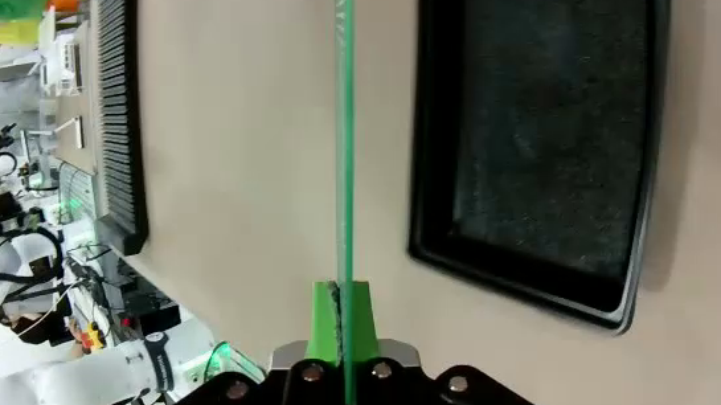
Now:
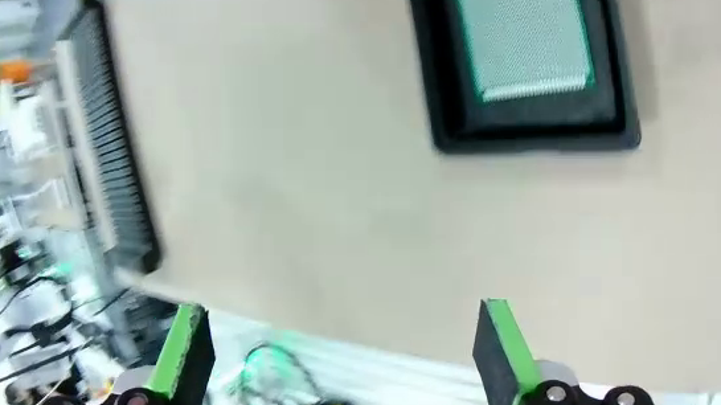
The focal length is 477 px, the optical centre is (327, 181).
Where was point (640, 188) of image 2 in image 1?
[624, 354]
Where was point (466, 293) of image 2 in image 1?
hidden
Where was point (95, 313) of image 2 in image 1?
[90, 258]
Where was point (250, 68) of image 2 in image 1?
[253, 84]
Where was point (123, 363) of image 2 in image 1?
[107, 311]
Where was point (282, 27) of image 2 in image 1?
[290, 50]
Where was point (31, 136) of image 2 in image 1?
[60, 73]
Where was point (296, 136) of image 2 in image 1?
[284, 171]
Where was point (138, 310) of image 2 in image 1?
hidden
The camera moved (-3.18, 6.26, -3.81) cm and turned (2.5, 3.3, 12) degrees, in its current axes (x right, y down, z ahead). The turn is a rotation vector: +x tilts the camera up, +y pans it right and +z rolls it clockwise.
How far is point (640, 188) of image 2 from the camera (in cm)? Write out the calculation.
Match in image 1: (624, 354)
Lens distortion: too large to triangulate
Depth by eye ~ 25.0 cm
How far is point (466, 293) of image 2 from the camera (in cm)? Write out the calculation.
Match in image 1: hidden, so can't triangulate
Depth by eye ~ 36.4 cm
